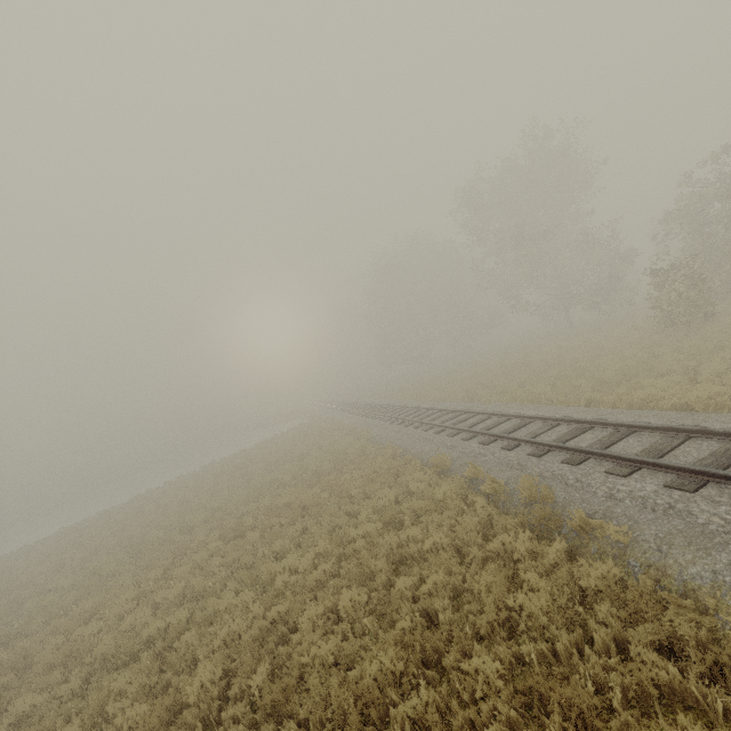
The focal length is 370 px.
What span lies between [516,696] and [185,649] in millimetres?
6836

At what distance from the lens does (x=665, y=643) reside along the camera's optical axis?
436 cm

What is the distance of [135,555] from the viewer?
16.6 m

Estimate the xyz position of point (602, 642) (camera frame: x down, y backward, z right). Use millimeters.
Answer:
(3653, -4820, 3126)

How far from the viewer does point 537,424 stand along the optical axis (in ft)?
40.1

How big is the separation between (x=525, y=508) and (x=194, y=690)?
7205mm

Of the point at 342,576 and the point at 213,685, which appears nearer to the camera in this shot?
the point at 213,685

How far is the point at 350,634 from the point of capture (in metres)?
6.56

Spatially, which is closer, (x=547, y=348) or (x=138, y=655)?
(x=138, y=655)

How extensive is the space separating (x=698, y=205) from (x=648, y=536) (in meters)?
21.4

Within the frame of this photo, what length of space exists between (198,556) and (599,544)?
41.1ft

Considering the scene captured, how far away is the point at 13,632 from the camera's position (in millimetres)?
12297

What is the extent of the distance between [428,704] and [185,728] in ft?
13.7

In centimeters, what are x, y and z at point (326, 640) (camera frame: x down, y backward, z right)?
(508, -676, -73)

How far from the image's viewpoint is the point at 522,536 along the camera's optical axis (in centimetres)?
686

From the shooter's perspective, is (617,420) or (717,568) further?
(617,420)

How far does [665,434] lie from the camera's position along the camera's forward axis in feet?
27.6

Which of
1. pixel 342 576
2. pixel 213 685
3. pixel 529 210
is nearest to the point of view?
pixel 213 685

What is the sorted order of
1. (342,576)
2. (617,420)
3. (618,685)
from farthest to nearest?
(617,420), (342,576), (618,685)

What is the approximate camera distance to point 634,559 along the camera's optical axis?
18.7 ft

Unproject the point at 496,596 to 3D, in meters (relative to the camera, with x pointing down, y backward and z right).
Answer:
(3.71, -5.87, 2.10)

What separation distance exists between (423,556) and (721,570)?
4895mm
